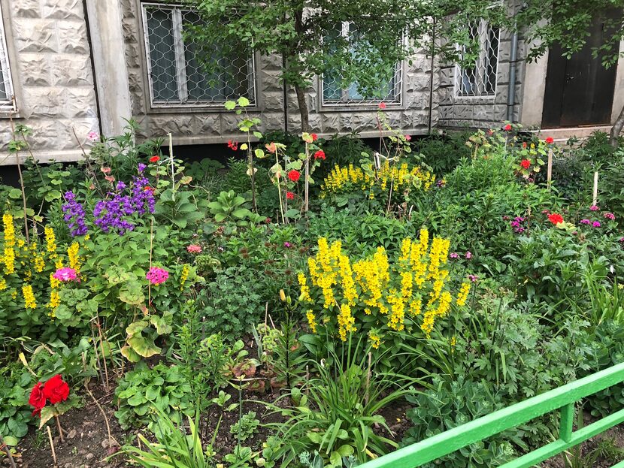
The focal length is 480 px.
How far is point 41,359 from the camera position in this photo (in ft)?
7.79

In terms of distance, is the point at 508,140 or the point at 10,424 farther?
the point at 508,140

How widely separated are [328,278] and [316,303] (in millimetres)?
259

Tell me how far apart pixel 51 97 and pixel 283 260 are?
3925mm

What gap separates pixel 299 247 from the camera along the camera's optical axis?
11.1 ft

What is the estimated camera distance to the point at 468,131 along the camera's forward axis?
752 centimetres

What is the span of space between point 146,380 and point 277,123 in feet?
17.9

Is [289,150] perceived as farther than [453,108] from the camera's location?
No

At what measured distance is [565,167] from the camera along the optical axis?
5.61 meters

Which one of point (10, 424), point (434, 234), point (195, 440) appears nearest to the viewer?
point (195, 440)

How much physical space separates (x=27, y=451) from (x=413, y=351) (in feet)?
5.71

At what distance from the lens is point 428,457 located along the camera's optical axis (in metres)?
1.03

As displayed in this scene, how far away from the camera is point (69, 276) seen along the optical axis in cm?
235

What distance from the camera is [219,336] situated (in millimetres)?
2160

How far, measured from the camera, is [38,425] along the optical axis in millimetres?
2152

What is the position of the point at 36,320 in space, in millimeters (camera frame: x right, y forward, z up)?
(-1430, 2477, -449)

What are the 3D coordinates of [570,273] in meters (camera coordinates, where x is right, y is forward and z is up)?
(1.56, 2.88, -0.24)

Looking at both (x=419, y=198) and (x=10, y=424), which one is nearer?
(x=10, y=424)

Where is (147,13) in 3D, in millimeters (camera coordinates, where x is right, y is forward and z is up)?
(-2178, 6324, 2920)

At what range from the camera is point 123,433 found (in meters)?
2.12

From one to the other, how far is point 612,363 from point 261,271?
1981 mm

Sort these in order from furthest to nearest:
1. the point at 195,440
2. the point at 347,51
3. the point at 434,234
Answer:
the point at 347,51 → the point at 434,234 → the point at 195,440

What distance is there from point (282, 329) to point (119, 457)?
1021 mm
